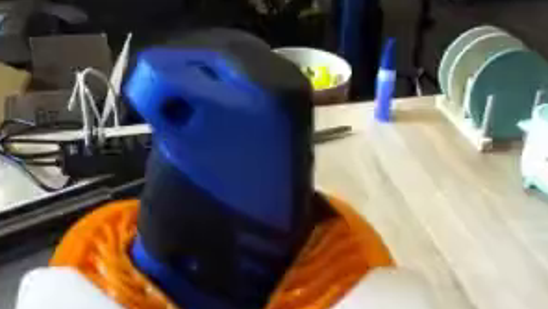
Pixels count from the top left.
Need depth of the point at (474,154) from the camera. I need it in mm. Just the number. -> 916
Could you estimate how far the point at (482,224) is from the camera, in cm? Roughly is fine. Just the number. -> 79
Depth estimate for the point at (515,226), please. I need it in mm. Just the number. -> 791
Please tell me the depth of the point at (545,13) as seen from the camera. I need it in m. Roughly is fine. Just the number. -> 3.50
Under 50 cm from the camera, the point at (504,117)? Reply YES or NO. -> NO
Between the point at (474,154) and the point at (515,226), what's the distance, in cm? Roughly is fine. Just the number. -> 15
